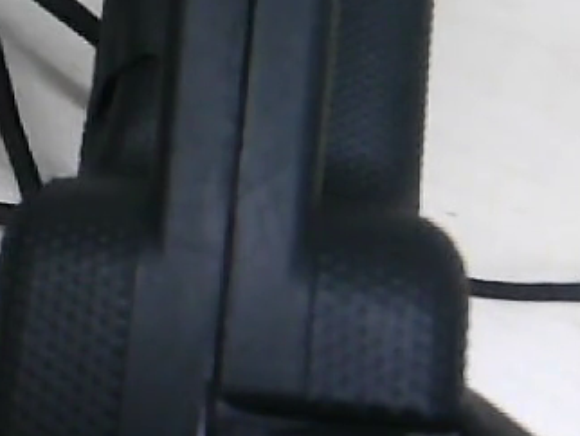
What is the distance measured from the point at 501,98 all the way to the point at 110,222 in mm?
268

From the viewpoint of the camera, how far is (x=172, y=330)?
0.096m

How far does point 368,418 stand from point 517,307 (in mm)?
246

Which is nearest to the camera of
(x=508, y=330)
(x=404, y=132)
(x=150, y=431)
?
(x=150, y=431)

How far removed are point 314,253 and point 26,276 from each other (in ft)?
0.107

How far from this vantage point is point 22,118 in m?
0.317

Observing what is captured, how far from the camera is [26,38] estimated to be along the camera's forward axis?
1.058 feet

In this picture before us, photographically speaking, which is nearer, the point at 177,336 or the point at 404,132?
the point at 177,336

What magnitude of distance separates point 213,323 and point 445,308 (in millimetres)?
27

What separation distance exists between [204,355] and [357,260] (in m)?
0.021

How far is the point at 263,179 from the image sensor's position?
10.2 cm

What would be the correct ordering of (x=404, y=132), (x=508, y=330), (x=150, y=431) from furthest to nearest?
(x=508, y=330)
(x=404, y=132)
(x=150, y=431)

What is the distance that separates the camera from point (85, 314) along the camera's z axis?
96mm

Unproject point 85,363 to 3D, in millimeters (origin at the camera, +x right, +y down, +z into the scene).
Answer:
(-22, 16, 95)

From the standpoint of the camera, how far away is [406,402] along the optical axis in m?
0.099

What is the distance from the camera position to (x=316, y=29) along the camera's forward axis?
4.26 inches

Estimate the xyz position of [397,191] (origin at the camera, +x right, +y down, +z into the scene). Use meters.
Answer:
(0.014, -0.003, 0.120)

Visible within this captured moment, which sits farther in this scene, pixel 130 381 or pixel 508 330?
pixel 508 330

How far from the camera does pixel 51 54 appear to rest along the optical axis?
1.059ft

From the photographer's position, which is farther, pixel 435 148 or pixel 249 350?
pixel 435 148

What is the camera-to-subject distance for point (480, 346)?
0.329m

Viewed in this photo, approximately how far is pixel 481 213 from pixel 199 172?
0.249 m

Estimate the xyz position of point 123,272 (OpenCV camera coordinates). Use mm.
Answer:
(-18, 6, 97)
